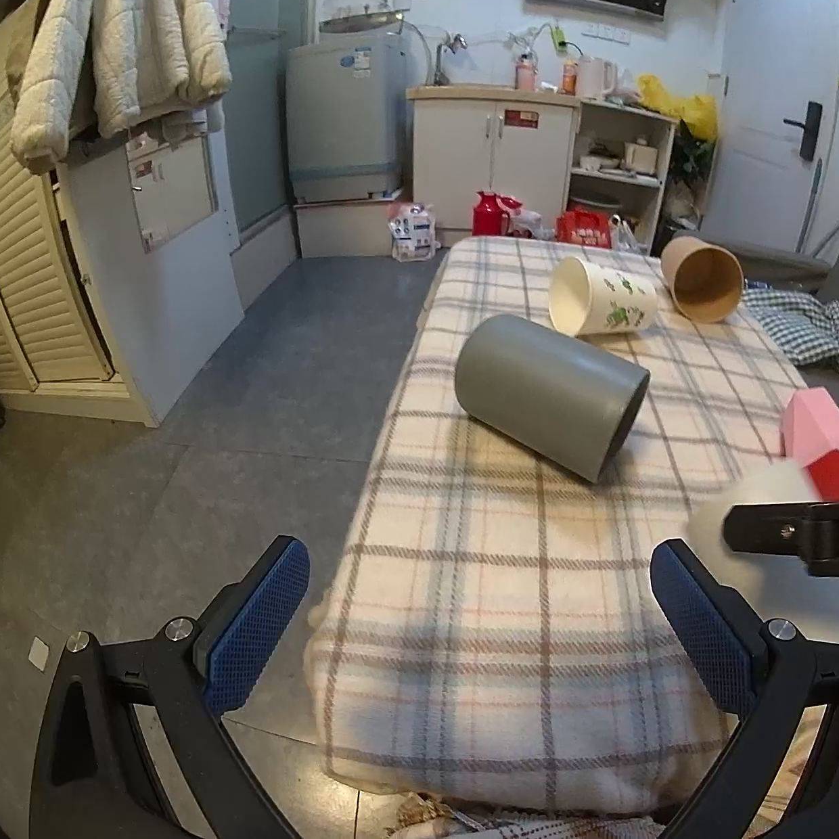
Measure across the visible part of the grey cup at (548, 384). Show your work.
True size ≈ 6.6 cm
Opposite edges: (520, 442), (572, 337)
Size in the image = √((572 − 520)² + (442 − 337)²) = 117 px
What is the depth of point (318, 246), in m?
1.804
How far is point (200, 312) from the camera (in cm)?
110.5
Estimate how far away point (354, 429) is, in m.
0.999
